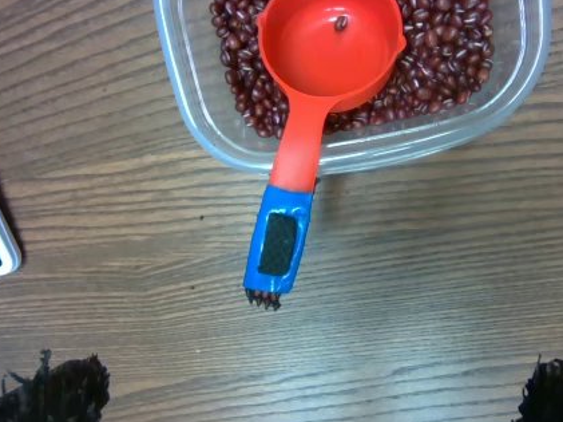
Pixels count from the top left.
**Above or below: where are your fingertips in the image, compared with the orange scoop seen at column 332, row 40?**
Below

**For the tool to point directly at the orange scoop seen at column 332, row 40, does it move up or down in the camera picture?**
Up

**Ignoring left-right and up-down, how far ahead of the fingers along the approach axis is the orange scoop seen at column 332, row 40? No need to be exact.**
Roughly 14 cm

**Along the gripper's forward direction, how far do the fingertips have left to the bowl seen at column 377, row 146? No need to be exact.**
Roughly 12 cm

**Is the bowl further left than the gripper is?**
No

